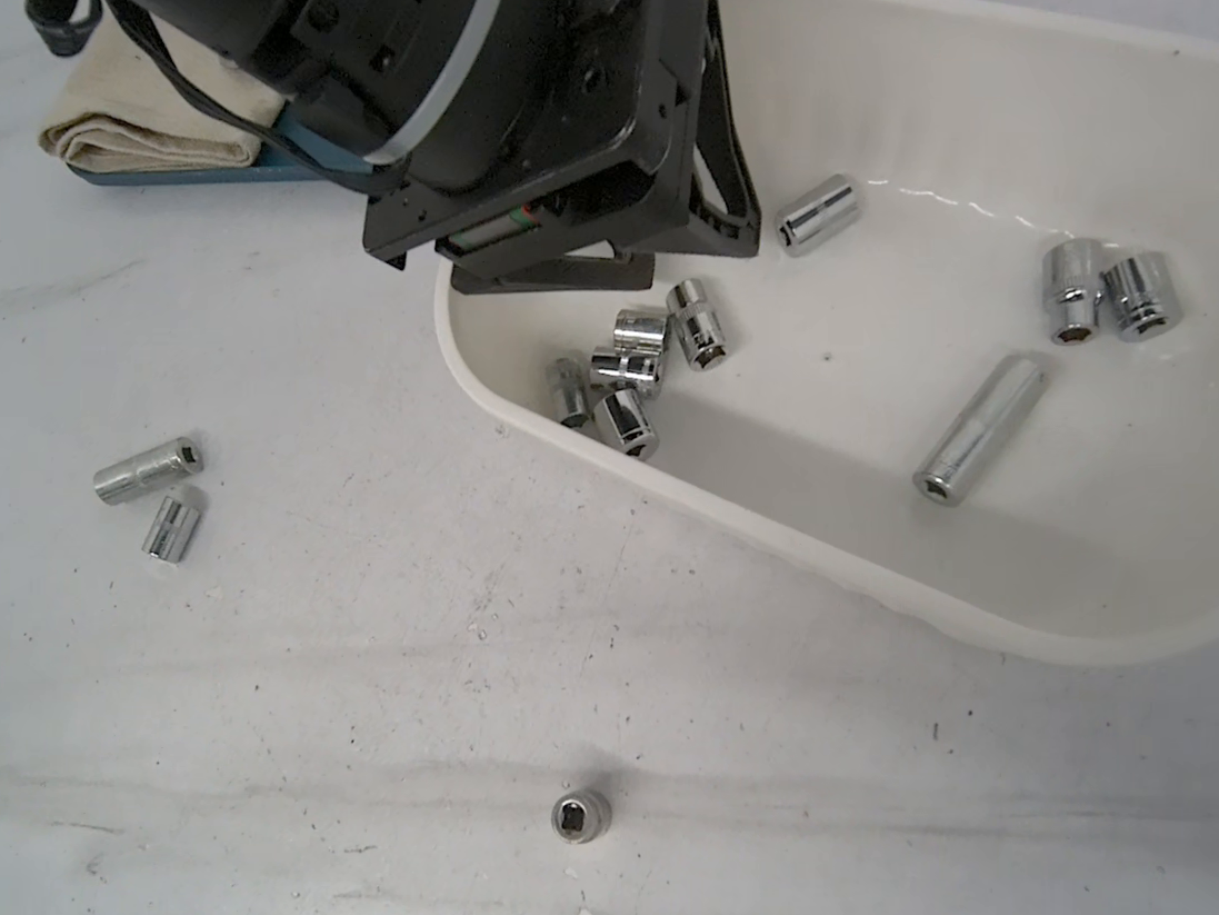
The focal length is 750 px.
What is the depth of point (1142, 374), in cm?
24.4
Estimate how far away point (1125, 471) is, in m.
0.238
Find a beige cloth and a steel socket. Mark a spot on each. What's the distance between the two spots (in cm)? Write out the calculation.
Beige cloth: pixel (123, 126), depth: about 38.5 cm
Steel socket: pixel (693, 316), depth: about 28.6 cm
Gap across the image: about 30.0 cm
Depth gap = 38.5 - 28.6 = 9.9 cm
Total distance = sqrt(gap across the image^2 + depth gap^2) = sqrt(30.0^2 + 9.9^2) = 31.6 cm
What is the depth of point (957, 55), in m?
0.233
